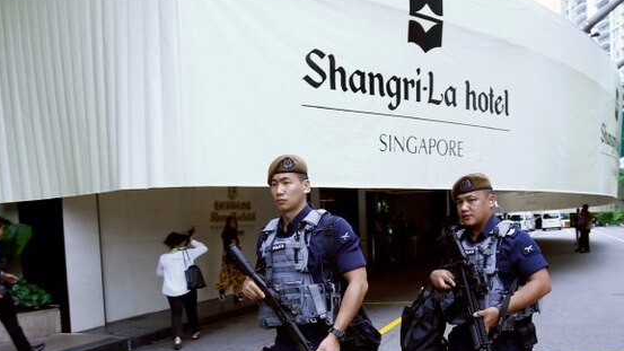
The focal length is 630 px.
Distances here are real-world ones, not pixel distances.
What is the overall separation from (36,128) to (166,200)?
2.86 metres

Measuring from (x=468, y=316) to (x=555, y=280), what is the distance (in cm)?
1154

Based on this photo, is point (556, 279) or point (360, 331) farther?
point (556, 279)

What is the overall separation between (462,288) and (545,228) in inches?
2009

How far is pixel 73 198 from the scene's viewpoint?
9208mm

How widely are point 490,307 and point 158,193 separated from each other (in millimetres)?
8435

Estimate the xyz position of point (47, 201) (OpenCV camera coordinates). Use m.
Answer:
(-3.83, 0.37, 9.16)

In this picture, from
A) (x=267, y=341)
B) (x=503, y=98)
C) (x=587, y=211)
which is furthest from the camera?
(x=587, y=211)

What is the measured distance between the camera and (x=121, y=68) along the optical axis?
787cm

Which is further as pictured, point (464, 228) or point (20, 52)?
point (20, 52)

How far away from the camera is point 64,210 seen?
29.7 feet

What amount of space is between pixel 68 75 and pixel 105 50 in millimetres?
726

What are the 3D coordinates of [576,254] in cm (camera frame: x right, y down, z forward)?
(892, 266, 2125)

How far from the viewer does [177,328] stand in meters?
8.06

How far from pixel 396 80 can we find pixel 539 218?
44238 mm

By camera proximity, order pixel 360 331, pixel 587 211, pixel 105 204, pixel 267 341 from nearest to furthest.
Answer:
pixel 360 331 < pixel 267 341 < pixel 105 204 < pixel 587 211

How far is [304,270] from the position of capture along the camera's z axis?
3.11m

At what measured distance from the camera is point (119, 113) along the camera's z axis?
7.84m

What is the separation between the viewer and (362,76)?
956cm

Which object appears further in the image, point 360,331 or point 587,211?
point 587,211

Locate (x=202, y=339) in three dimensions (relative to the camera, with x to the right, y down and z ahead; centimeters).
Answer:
(-149, 223, 865)

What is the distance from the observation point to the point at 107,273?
32.0ft

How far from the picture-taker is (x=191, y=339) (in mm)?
8700
